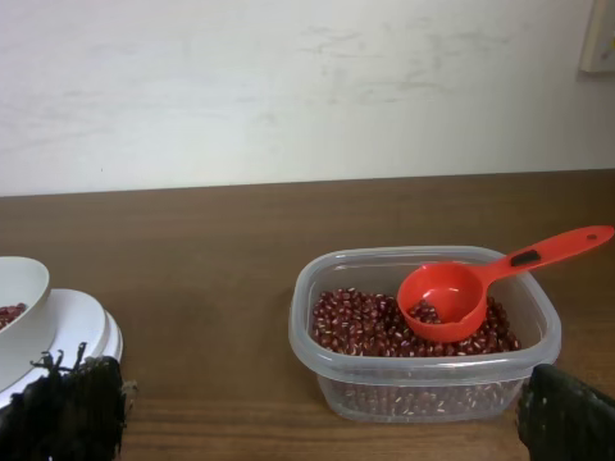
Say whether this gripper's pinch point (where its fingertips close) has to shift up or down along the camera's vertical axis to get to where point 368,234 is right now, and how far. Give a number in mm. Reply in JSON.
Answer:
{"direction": "up", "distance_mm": 30}

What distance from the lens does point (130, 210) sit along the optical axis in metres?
0.591

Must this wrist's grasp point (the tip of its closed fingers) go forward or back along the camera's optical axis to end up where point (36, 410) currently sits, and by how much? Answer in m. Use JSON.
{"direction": "back", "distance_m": 0.024}

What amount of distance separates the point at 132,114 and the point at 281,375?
0.451 metres

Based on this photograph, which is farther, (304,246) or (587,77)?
(587,77)

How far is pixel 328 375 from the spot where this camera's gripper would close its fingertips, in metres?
0.140

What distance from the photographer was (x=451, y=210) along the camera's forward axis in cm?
51.4

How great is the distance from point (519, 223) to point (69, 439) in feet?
1.627

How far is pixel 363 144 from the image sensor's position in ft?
1.943

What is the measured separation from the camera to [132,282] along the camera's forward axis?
43.6cm

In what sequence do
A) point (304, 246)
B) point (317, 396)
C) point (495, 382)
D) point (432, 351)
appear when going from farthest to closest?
point (304, 246) → point (317, 396) → point (432, 351) → point (495, 382)

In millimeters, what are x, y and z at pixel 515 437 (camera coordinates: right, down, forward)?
(131, 130, 253)

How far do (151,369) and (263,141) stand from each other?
364mm

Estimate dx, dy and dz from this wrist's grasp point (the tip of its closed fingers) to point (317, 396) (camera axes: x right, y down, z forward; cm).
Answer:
(0.2, 8.3, 20.0)

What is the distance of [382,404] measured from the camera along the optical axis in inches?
9.86

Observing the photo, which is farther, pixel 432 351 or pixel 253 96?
pixel 253 96

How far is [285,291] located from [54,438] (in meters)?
0.329

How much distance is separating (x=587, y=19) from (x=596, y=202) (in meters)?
0.227

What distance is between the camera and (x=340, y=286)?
1.035 feet

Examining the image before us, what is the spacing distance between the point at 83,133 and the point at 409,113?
46.4 cm

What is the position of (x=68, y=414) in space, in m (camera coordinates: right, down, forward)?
(-0.043, 0.033, 0.077)

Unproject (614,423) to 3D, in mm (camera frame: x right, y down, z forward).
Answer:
(50, 31, 64)

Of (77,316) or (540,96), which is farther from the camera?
(540,96)

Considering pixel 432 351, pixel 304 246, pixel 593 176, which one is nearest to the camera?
pixel 432 351

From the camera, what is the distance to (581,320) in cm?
33.3

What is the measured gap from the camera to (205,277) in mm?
435

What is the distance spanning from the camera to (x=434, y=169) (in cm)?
60.4
